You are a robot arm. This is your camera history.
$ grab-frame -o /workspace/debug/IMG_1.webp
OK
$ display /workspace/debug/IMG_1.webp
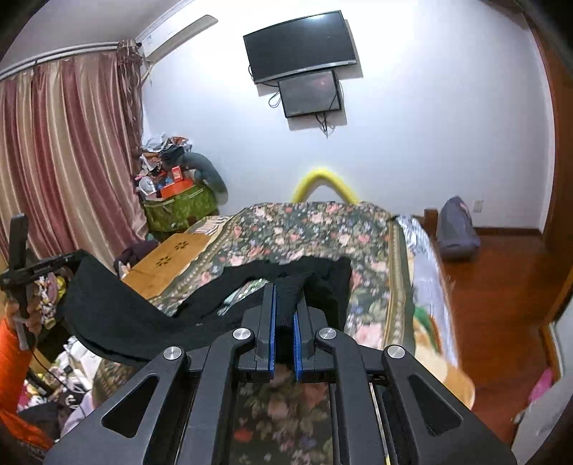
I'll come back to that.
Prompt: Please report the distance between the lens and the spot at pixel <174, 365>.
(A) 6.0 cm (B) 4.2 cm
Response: A

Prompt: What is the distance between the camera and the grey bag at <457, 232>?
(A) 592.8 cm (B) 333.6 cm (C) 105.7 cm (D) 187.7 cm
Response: C

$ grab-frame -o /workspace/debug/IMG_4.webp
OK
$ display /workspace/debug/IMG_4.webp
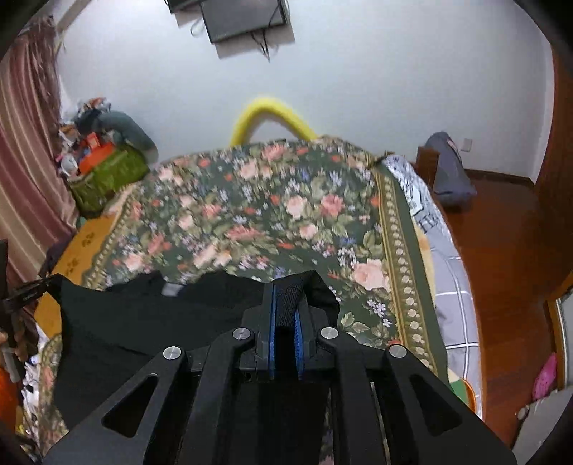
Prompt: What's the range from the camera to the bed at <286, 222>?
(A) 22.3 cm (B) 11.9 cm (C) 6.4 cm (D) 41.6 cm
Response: D

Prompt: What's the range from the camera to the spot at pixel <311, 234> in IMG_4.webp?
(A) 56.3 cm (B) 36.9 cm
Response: B

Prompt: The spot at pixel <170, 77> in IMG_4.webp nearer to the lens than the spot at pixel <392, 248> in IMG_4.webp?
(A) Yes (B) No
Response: B

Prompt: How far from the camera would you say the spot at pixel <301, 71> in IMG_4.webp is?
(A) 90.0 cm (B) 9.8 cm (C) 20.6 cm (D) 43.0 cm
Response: A

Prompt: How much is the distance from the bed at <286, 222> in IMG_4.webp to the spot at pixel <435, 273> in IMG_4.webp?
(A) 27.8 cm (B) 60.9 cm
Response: A

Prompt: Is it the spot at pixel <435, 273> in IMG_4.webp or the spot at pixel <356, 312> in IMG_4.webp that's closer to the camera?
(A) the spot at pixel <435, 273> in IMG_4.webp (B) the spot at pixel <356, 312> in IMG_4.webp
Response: B

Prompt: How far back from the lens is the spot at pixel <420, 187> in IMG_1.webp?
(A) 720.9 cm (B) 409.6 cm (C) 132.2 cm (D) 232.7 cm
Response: C

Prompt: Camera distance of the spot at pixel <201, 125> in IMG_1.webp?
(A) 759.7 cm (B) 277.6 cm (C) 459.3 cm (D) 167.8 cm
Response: D

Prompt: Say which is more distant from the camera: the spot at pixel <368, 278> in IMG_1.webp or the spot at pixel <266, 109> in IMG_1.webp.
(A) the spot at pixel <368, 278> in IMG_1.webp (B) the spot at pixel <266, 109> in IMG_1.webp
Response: B

